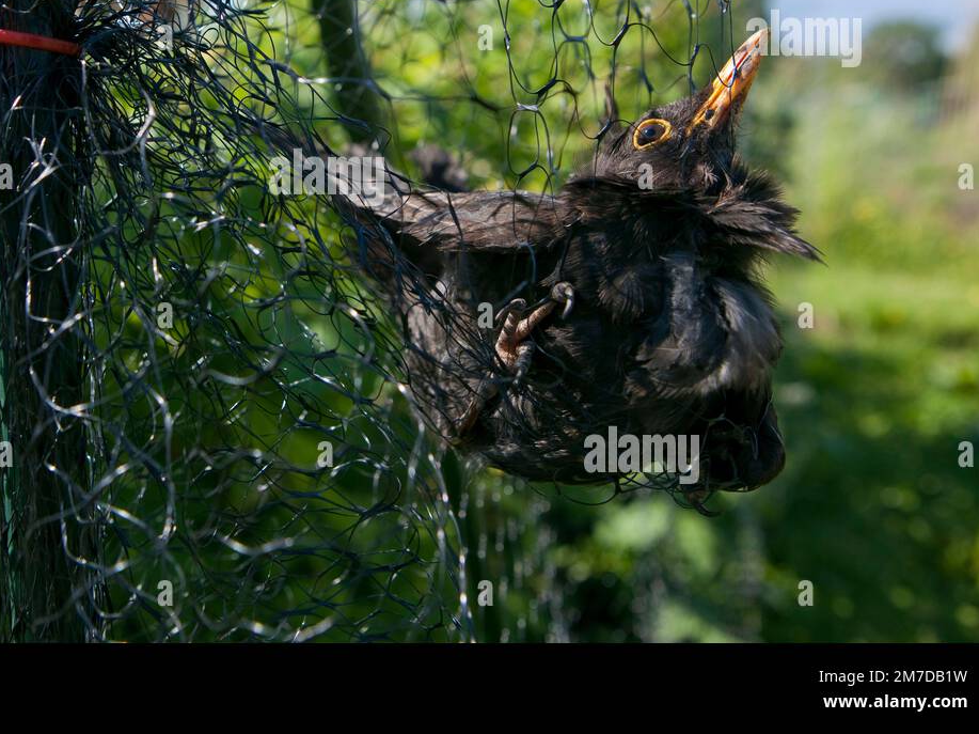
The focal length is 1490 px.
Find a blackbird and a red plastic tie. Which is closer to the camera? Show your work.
Blackbird: pixel (599, 299), depth ≈ 38.4 cm
Red plastic tie: pixel (12, 38), depth ≈ 34.4 cm
Compare the depths: 34.4 < 38.4
Closer to the camera: red plastic tie
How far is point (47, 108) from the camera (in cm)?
34.6
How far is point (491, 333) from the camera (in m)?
0.390
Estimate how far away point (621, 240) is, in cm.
38.7
